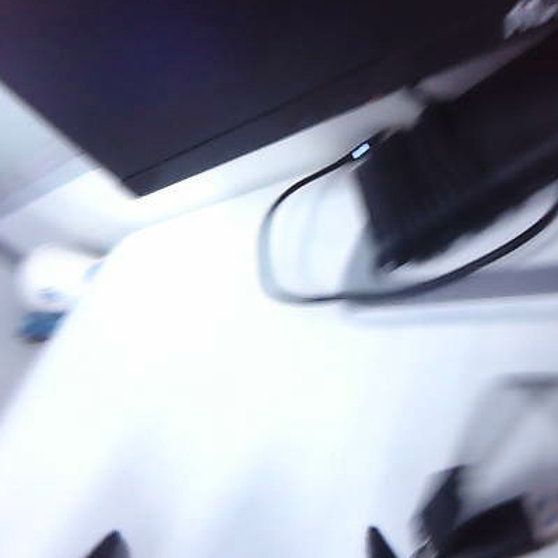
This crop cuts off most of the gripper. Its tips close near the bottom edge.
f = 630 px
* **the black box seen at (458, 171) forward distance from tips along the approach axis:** 21 centimeters.
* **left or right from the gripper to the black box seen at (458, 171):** Right.
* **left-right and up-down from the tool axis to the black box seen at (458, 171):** 7 centimeters to the right and 2 centimeters down.
